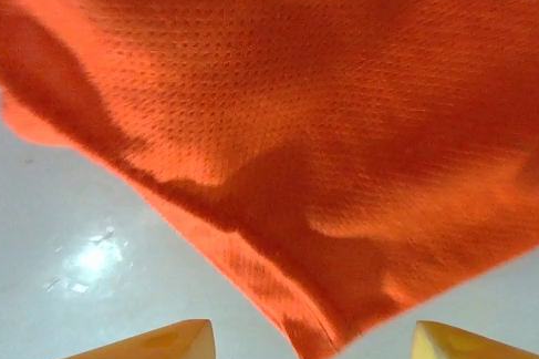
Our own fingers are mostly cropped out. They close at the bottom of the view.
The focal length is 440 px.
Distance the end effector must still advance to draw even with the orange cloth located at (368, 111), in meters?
The approach-axis offset between the TCP and the orange cloth located at (368, 111) is 0.018 m.

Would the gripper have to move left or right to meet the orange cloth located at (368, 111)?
The side of the gripper that the orange cloth located at (368, 111) is on is the right.

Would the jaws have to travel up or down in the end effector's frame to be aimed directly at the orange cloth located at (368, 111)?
In the gripper's own frame, pointing straight at the orange cloth located at (368, 111) requires the gripper to move up.

